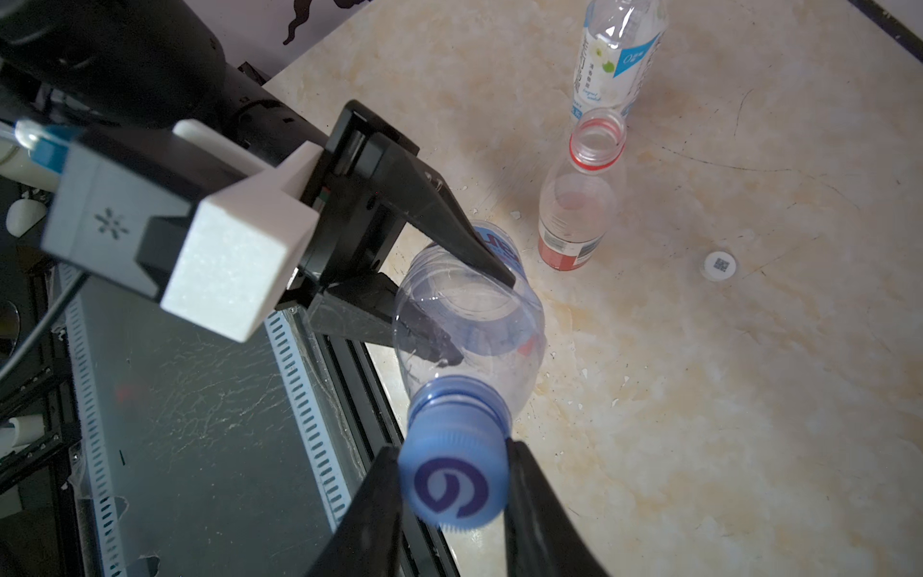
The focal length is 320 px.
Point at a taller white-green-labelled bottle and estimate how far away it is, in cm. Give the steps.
Location: (623, 25)
Endpoints: (579, 51), (650, 65)
Apparent size = sqrt((650 - 579)^2 + (65 - 51)^2) = 72 px
True size ≈ 5.9 cm
Depth = focal length * true size / apparent size = 320 * 5.9 / 72 = 26.2 cm
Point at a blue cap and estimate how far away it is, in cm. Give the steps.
Location: (453, 463)
Endpoints: (398, 463), (507, 457)
Apparent size = sqrt((507 - 398)^2 + (463 - 457)^2) = 109 px
True size ≈ 2.8 cm
Depth = focal length * true size / apparent size = 320 * 2.8 / 109 = 8.2 cm
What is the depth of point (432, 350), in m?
0.13
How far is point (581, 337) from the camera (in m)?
0.38
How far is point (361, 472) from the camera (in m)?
0.41
